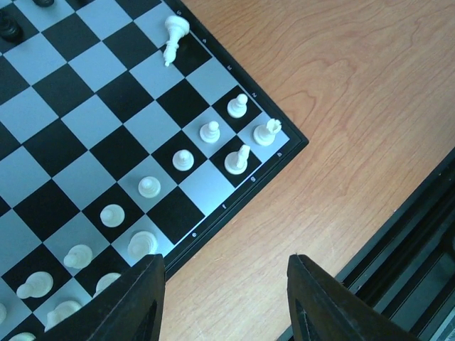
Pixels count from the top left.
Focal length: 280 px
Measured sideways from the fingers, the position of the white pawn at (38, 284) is 121mm to the left.
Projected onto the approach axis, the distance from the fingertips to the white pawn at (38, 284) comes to 58mm.
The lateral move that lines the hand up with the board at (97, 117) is 98mm to the left.
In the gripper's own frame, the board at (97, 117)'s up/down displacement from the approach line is 21mm up.
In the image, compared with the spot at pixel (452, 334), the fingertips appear higher.
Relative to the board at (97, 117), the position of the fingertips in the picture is lower.
